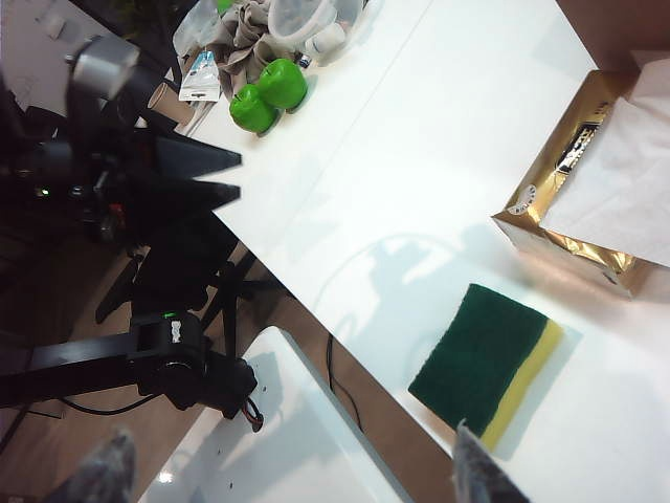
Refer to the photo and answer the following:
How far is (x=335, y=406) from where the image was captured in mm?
480

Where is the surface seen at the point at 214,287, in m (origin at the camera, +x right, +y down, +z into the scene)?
(-0.600, 0.178, 2.249)

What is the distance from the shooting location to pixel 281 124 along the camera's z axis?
0.85m

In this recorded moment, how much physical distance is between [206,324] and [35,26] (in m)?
2.16

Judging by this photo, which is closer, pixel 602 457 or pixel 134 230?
pixel 602 457

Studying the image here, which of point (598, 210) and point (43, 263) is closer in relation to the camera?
point (598, 210)

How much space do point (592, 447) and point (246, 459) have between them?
0.36 m

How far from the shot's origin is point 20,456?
3567 millimetres

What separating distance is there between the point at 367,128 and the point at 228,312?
1.62 m

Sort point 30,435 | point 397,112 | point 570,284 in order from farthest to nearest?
point 30,435 → point 397,112 → point 570,284

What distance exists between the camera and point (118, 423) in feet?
8.48

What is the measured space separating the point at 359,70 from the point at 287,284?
1.152 ft

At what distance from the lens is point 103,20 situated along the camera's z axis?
9.916ft

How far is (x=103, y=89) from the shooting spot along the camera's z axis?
0.974 feet

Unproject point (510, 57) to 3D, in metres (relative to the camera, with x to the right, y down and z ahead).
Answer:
(0.179, -0.204, 0.506)

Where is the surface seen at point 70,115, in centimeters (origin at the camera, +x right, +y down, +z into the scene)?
(-17.5, -8.7, 31.1)

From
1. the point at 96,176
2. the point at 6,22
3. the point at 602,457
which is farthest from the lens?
the point at 6,22

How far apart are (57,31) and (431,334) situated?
133.75 inches

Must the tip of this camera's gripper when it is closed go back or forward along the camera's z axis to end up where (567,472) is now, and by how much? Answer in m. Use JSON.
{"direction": "forward", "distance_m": 0.206}

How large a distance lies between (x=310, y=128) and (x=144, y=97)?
79.1 centimetres

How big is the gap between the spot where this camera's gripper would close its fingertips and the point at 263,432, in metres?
0.47

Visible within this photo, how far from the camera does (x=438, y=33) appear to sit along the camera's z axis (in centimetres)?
62.1

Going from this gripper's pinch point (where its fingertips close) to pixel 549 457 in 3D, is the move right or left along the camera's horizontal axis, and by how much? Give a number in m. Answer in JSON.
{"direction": "right", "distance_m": 0.145}

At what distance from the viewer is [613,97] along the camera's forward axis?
12.71 inches

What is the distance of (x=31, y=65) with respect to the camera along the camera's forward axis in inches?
114.95

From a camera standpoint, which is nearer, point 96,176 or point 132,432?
point 96,176

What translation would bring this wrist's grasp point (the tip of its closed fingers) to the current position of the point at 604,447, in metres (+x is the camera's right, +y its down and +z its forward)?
(0.171, 0.084, 0.198)
